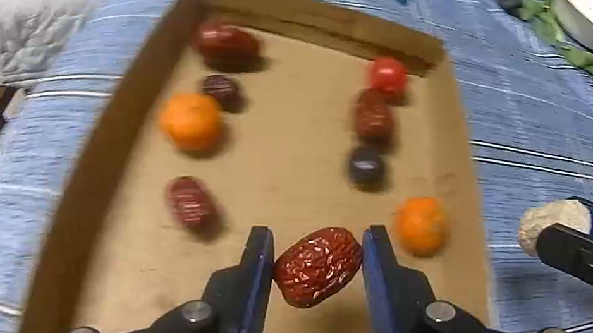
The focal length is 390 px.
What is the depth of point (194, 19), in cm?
26.8
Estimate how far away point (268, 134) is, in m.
0.232
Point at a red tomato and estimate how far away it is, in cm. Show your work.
Pixel: (386, 70)
Edge pixels: (369, 72), (406, 81)
Size in the image = √((406 − 369)² + (81 − 72)²) = 38 px
Physical size ≈ 2.6 cm
Depth = focal length × physical size / size in the image = 390 × 2.6 / 38 = 26.7 cm
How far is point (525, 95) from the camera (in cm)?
34.0
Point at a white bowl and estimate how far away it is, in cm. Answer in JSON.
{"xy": [583, 16], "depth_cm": 42.3}
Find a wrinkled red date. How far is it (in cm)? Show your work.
Pixel: (320, 264)
Edge pixels: (279, 289), (357, 242)
Size in the image = √((357 − 279)² + (289 − 242)²) = 91 px
Physical size ≈ 2.7 cm
Depth = focal length × physical size / size in the image = 390 × 2.7 / 91 = 11.6 cm
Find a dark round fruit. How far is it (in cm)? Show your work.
Pixel: (365, 167)
Edge pixels: (366, 146), (366, 188)
Size in the image = 188 − 146 = 42 px
Physical size ≈ 2.4 cm
Depth = focal length × physical size / size in the image = 390 × 2.4 / 42 = 22.3 cm
